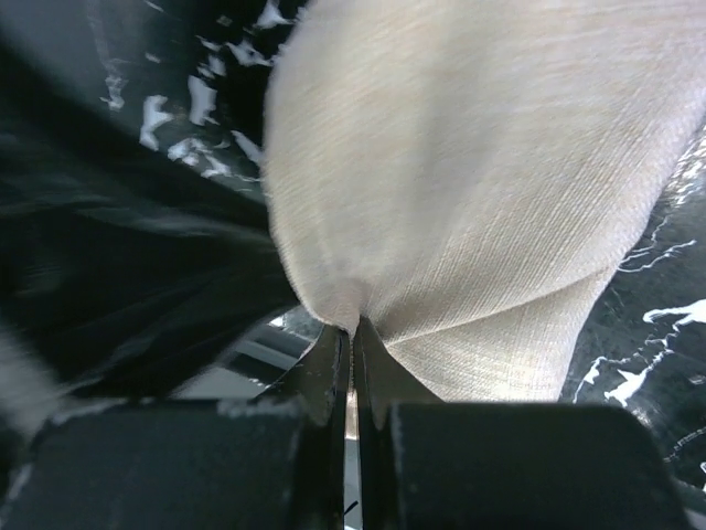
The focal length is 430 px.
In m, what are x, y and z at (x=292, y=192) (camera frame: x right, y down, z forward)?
(-0.019, -0.023, 0.130)

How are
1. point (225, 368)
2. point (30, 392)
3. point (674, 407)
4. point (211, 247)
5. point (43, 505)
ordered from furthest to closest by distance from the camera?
point (225, 368) → point (674, 407) → point (211, 247) → point (30, 392) → point (43, 505)

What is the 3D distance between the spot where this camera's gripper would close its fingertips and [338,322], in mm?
23

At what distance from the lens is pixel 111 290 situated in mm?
88

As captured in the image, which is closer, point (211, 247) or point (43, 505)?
point (43, 505)

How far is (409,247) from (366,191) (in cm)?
2.0

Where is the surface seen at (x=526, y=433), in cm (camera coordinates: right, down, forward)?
(1.3, 1.2, 3.2)

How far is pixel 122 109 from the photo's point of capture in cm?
13.9

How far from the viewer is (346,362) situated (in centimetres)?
10.1

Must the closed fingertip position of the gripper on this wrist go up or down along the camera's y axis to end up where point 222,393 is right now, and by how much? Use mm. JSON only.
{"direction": "down", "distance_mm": 46}

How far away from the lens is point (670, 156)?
0.334 feet

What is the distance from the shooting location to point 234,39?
11.5cm

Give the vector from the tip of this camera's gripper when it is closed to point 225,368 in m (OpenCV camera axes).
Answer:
(-0.064, 0.030, 0.065)

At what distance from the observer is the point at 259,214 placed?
11.9 cm

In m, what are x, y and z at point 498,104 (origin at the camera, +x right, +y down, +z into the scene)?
(0.035, -0.041, 0.106)

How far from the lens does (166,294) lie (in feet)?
0.329

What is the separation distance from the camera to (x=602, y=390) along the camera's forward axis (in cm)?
15.5

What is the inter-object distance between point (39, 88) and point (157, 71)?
57 mm

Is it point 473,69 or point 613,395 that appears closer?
point 473,69

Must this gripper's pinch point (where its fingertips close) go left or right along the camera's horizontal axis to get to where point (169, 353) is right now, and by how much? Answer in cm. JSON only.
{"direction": "left", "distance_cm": 4.5}

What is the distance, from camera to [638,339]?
13.7cm

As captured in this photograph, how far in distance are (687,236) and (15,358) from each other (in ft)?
0.504

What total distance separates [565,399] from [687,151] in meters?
0.098

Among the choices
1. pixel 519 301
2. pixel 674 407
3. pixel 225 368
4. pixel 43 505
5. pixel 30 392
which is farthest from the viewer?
pixel 225 368

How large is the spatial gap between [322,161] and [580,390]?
0.124 metres

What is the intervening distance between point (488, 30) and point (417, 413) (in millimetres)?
95
